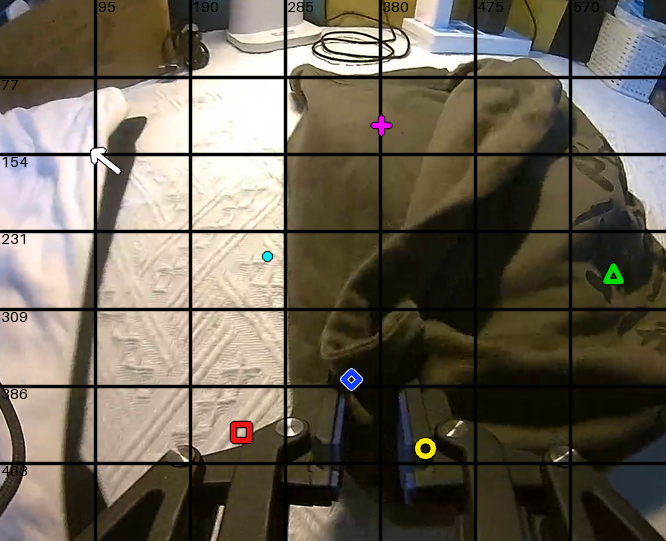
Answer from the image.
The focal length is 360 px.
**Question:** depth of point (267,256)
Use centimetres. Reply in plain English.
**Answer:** That's 17.5 cm.

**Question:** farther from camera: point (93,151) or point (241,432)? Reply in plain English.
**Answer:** It would be point (93,151).

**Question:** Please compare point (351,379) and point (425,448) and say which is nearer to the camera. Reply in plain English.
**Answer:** It looks like point (425,448) is nearer.

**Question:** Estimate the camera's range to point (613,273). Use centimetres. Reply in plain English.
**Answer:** Looks like 14.4 cm.

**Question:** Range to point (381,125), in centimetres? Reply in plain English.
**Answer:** Roughly 19.7 cm.

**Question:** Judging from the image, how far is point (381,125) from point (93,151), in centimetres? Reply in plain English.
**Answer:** Roughly 19.0 cm in a straight line.

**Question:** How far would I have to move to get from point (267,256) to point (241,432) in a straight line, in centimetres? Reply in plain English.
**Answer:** I'd say 8.6 cm.

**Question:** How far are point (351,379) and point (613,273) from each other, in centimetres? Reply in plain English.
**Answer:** I get 15.2 cm.

